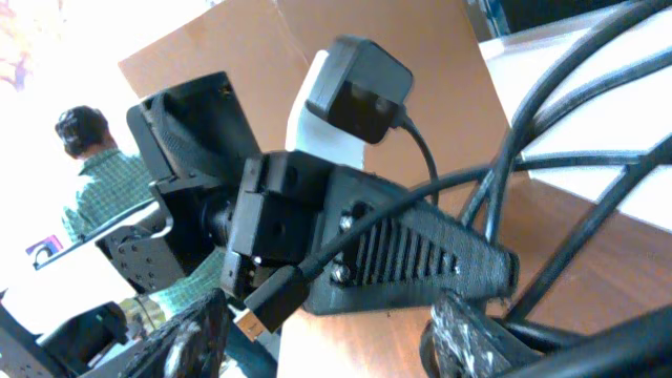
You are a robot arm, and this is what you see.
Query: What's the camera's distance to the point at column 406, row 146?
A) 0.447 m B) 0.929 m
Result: B
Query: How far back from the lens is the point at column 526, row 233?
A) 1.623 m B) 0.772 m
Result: B
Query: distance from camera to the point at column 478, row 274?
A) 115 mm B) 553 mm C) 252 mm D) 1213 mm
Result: A
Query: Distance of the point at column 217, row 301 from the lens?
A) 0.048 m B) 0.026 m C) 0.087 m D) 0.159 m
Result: C
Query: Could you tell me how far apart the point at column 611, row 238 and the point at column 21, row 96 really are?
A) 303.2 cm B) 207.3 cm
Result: A
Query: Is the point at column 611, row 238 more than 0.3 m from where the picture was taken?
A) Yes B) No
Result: A
